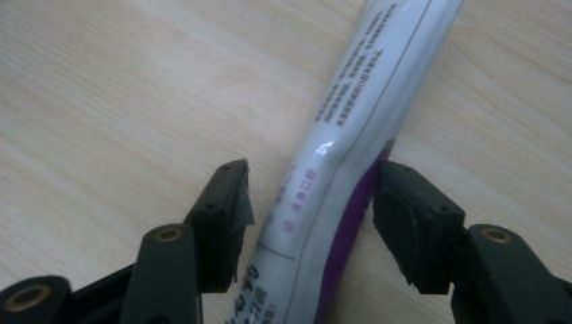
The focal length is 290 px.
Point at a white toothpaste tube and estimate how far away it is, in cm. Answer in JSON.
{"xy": [294, 270], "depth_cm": 9.3}
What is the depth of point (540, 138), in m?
0.13
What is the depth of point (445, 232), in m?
0.07
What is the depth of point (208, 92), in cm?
12.8
